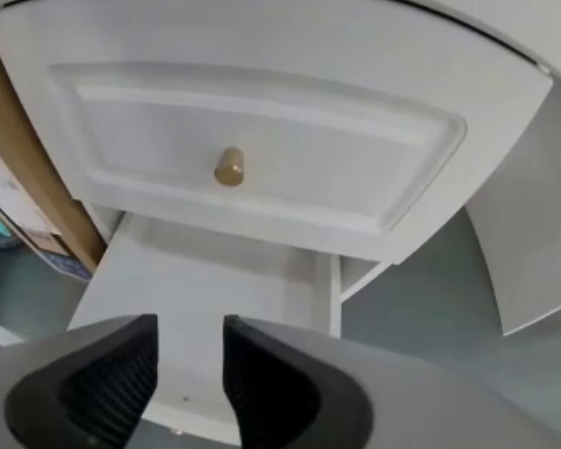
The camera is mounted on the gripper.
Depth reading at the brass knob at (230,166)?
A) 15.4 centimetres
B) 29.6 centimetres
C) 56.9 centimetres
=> A) 15.4 centimetres
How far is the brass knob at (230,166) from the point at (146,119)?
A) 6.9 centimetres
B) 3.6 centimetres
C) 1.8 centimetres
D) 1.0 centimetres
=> A) 6.9 centimetres
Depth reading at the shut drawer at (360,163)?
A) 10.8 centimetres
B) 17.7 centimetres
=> B) 17.7 centimetres
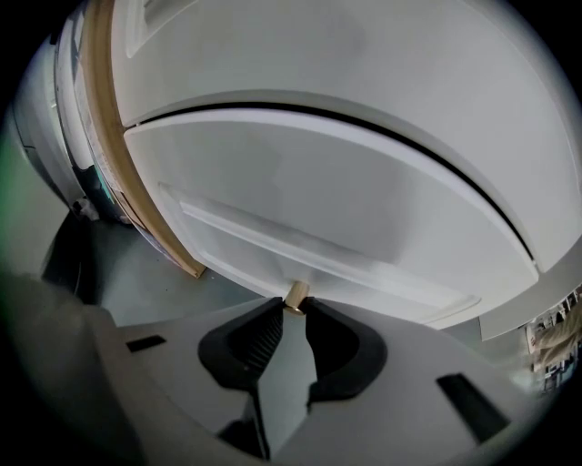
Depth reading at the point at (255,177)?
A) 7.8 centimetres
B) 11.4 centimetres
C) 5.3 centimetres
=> C) 5.3 centimetres
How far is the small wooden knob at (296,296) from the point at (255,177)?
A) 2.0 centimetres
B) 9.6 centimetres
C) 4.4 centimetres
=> B) 9.6 centimetres
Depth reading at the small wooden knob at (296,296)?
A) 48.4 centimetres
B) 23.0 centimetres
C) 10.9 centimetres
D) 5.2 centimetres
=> C) 10.9 centimetres
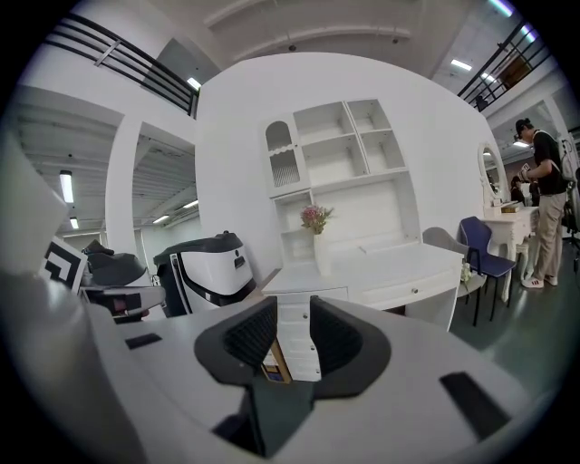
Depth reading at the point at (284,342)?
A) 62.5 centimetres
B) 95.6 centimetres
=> A) 62.5 centimetres
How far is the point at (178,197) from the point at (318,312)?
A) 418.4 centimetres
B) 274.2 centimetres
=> A) 418.4 centimetres
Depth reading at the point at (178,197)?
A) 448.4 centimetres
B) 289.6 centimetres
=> B) 289.6 centimetres
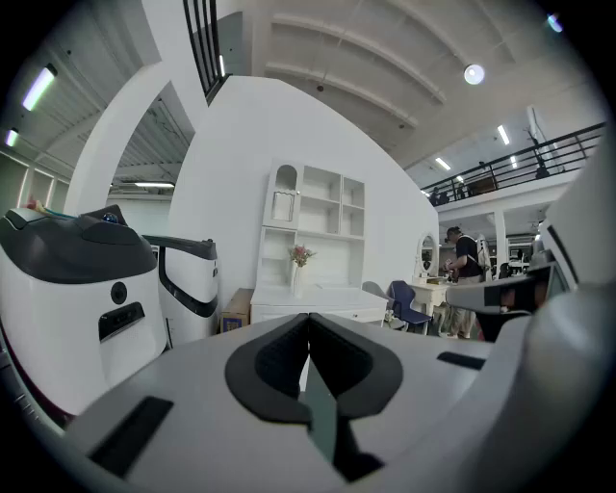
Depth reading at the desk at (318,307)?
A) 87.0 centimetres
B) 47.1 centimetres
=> A) 87.0 centimetres
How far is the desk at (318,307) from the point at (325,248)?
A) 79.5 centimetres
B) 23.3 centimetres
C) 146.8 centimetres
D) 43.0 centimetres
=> A) 79.5 centimetres
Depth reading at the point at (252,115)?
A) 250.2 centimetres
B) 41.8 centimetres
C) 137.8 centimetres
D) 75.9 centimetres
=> C) 137.8 centimetres
